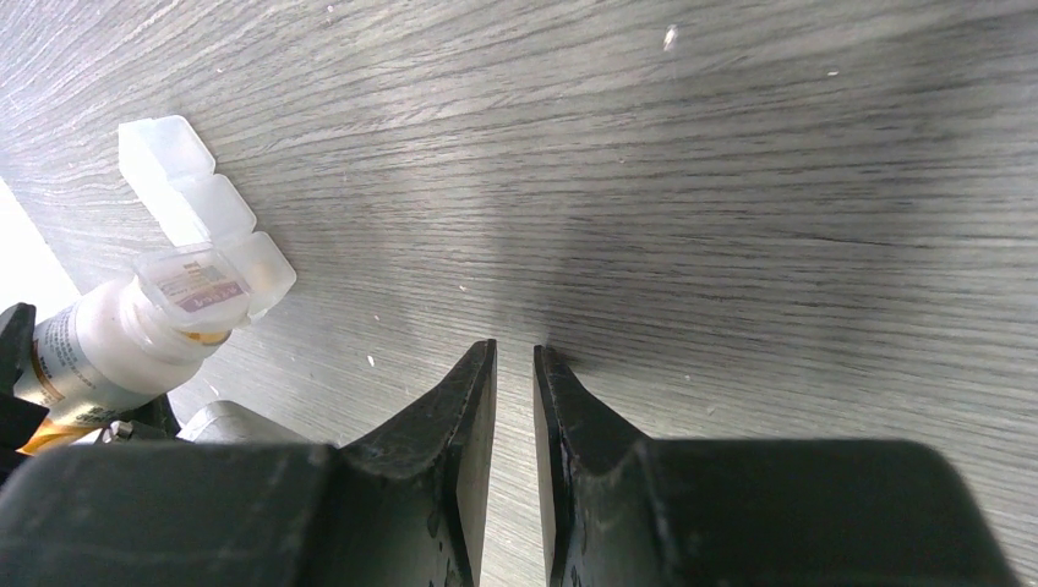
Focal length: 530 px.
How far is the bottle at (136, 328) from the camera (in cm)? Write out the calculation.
Real size ~ 4.8 cm
Edges: (106, 283), (176, 387)
Apparent size = sqrt((176 - 106)**2 + (387 - 283)**2) = 125 px
Depth = focal length * real size / apparent size = 530 * 4.8 / 125 = 20.4 cm
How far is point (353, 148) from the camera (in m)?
0.160
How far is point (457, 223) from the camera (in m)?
0.147
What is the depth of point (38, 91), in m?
0.323
